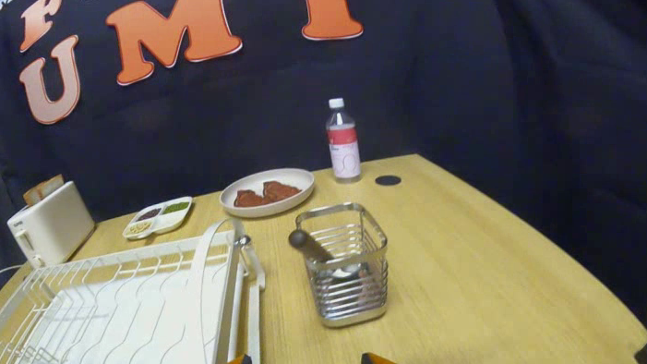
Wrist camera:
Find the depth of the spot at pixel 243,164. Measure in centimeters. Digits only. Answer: 77.3
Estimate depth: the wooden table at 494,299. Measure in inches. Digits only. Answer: 9.8
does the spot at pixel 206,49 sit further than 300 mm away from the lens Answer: Yes.
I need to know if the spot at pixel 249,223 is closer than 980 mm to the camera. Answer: Yes.
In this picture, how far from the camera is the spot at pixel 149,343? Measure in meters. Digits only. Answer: 0.238
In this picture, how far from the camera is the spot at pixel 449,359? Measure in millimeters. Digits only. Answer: 190
